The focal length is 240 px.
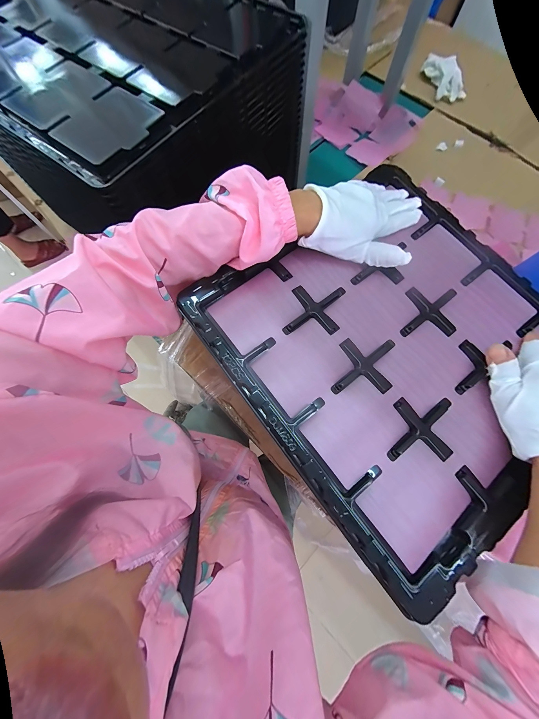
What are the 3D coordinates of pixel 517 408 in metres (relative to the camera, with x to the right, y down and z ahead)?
(0.224, 0.045, 0.213)

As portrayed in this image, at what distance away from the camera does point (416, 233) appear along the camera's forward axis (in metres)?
0.298

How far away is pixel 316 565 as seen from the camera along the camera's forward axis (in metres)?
0.942

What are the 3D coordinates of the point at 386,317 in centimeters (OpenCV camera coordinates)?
(13.5, -4.8, 27.1)

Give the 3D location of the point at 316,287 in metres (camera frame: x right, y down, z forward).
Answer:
(0.055, -0.084, 0.275)

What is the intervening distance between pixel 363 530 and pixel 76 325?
28.5 cm

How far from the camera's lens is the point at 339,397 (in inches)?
9.63

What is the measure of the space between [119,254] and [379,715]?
37.6 centimetres

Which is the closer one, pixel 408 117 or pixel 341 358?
pixel 341 358

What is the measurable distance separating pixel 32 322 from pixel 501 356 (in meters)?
0.398

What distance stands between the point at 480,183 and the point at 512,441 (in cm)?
65.7

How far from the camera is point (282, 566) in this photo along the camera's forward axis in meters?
0.212

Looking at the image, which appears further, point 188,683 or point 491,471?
point 491,471

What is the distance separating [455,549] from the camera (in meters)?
0.208

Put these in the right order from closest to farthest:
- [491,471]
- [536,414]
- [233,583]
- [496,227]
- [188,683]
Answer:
[188,683] → [233,583] → [536,414] → [491,471] → [496,227]

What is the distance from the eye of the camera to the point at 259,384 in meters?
0.244

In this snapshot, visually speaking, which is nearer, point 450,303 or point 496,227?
point 450,303

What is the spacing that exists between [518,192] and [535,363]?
602 millimetres

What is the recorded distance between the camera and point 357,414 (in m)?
0.242

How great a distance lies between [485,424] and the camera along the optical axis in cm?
24.0

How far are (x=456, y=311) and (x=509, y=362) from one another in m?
0.075

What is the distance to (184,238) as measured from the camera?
0.217m

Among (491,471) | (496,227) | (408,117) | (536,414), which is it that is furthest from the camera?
(408,117)
